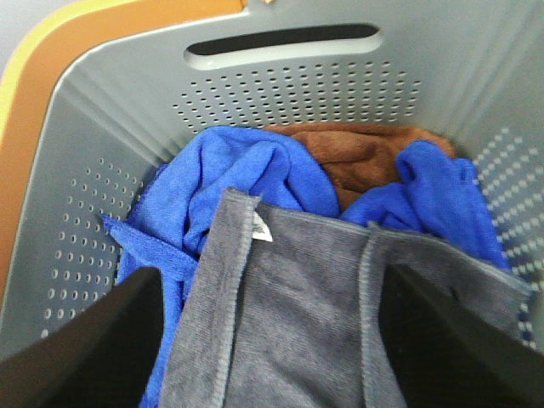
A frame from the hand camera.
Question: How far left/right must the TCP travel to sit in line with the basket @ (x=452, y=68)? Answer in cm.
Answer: 10.9cm right

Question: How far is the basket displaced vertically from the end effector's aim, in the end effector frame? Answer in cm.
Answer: 4.9cm up

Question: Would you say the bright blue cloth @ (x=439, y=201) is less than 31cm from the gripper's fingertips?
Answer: Yes

